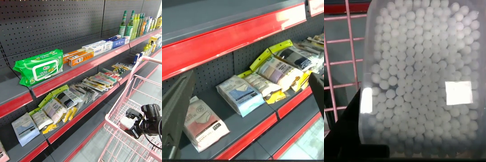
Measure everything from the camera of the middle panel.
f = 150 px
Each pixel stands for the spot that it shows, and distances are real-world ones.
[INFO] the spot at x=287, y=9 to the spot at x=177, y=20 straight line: 0.210 meters
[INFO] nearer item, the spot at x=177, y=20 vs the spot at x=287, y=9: the spot at x=177, y=20
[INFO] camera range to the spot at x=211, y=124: 0.513 meters
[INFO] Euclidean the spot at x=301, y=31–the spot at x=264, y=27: 0.791 meters
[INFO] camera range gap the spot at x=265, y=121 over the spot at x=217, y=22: 0.364 meters
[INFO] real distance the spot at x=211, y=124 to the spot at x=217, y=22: 0.384 meters
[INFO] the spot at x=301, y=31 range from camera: 0.959 meters
